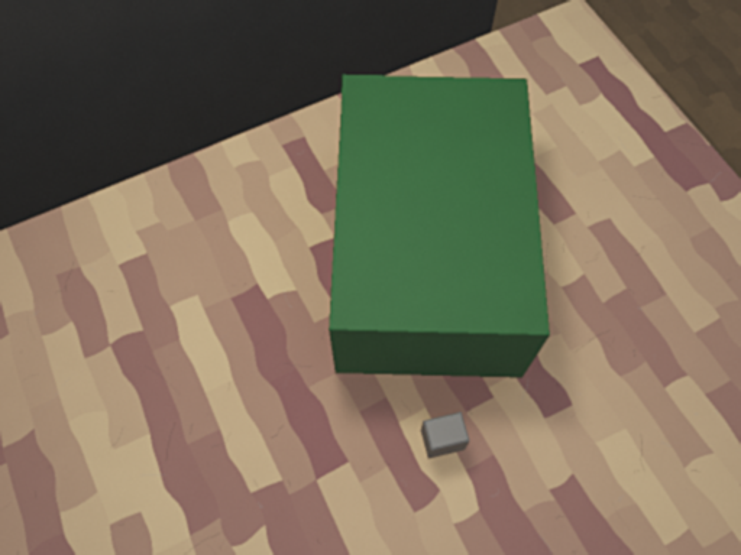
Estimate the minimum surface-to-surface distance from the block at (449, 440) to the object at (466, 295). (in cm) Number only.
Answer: 3.9
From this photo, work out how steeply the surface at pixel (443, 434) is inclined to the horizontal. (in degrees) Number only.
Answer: 0
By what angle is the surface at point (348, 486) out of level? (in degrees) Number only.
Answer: 0
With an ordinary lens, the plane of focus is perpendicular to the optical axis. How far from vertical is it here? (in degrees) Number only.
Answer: 65
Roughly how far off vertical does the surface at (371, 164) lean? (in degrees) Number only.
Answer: 90
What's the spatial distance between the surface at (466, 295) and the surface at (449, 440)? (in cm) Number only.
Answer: 11.4
